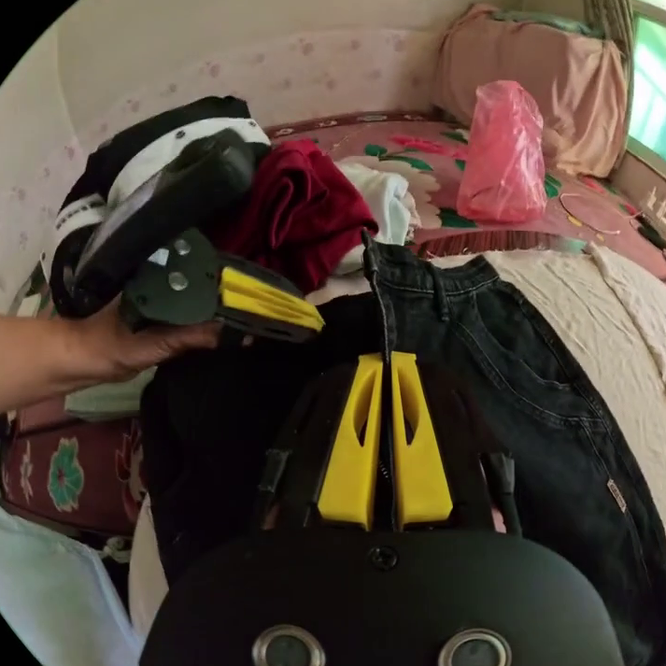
Which has the lower depth value, the spot at (415,130) or the spot at (562,276)? -> spot at (562,276)
Which one is closer up, the spot at (587,350) or the spot at (518,148)? -> spot at (587,350)
Camera-to-spot at (259,240) range in m? Number only. -> 0.36
Determine whether the spot at (318,285) or the spot at (376,122) is closer to the camera. -> spot at (318,285)
